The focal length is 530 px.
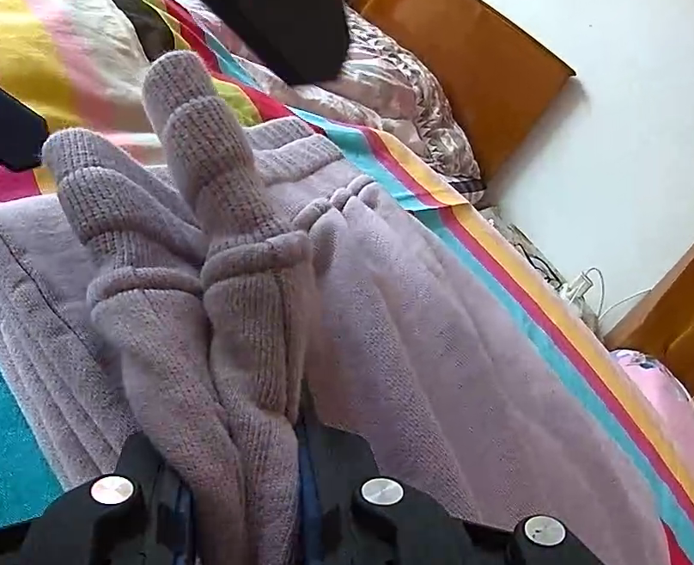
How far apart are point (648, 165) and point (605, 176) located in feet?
0.501

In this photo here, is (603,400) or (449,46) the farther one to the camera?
(449,46)

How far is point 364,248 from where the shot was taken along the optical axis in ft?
0.635

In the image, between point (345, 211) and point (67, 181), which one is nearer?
point (67, 181)

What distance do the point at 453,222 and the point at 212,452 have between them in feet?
1.465

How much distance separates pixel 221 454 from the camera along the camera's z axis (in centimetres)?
8.8

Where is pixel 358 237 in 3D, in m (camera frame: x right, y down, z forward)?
(0.004, -0.016, 0.196)

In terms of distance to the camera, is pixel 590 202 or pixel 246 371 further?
pixel 590 202

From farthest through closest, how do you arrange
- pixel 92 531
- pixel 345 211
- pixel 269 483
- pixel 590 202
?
pixel 590 202, pixel 345 211, pixel 269 483, pixel 92 531

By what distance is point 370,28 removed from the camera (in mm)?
1493

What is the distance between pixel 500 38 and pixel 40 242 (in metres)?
1.643

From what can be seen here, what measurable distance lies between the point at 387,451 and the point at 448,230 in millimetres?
366

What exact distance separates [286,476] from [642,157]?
1667 mm

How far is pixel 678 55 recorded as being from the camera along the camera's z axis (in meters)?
1.277

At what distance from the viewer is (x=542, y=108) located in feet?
4.883

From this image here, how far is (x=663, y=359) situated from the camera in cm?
132.8

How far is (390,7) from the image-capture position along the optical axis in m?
1.617

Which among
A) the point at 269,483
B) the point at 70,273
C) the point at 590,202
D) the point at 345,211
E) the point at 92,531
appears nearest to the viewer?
the point at 92,531

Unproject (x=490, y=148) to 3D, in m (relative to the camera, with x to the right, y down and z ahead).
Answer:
(0.465, -0.411, 1.595)

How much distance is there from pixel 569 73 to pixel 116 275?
1.634 m

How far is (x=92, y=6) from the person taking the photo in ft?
1.097

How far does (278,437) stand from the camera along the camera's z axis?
0.095 m

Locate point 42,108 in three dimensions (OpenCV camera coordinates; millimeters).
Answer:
(-161, -94, 239)
